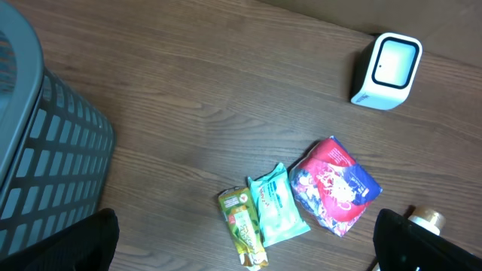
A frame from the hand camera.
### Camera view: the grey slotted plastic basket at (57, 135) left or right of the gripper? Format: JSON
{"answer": "left"}

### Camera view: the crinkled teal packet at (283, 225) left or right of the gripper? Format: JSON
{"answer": "right"}

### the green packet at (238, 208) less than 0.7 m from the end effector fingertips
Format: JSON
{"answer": true}

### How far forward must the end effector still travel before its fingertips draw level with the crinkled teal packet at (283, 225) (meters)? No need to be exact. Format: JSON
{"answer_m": 0.25}

